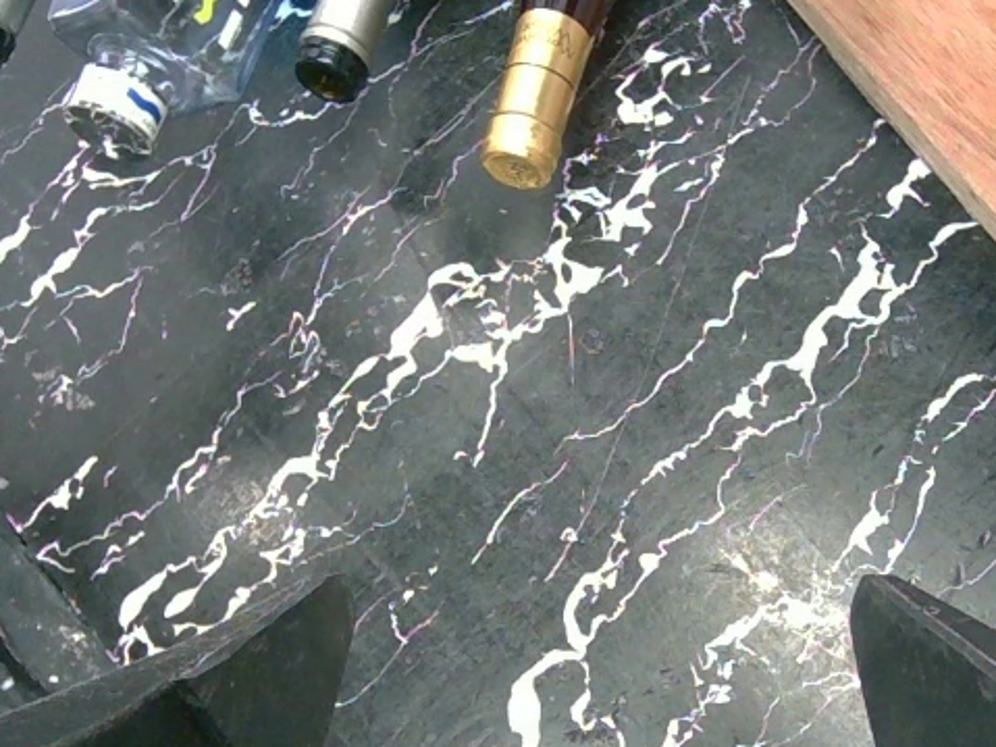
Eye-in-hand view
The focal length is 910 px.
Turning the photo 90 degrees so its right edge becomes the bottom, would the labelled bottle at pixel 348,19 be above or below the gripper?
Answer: above
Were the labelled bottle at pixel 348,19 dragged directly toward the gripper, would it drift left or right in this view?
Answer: right
